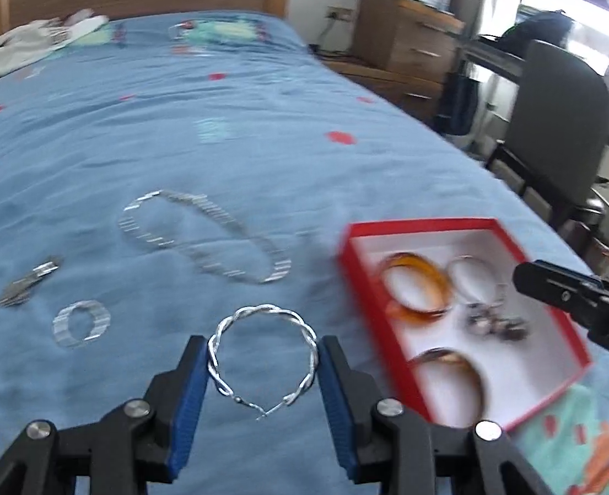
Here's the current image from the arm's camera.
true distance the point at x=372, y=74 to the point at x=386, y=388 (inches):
66.6
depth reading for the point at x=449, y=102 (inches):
61.0
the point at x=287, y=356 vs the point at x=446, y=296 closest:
point at x=287, y=356
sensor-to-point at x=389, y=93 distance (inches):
65.4
